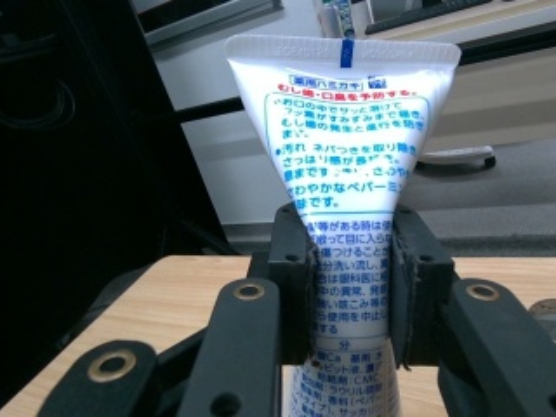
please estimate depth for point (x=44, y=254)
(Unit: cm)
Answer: 131.8 cm.
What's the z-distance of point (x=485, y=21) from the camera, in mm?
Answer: 895 mm.
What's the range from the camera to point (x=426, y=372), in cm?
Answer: 30.1 cm.
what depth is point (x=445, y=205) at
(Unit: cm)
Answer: 148.8 cm.
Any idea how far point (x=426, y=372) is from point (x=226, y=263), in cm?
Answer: 32.7 cm.
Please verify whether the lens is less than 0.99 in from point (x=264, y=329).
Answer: No.
